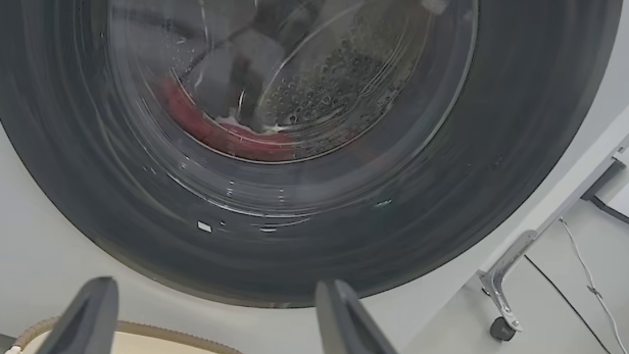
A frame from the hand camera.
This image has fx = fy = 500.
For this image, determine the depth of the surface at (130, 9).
40.9 cm

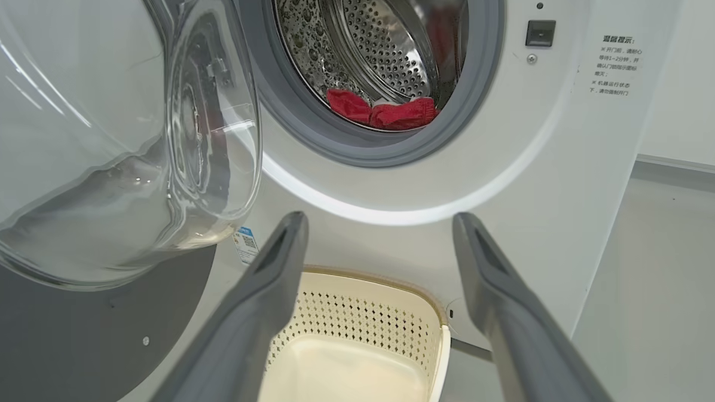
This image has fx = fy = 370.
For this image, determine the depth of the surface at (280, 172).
54.6 cm

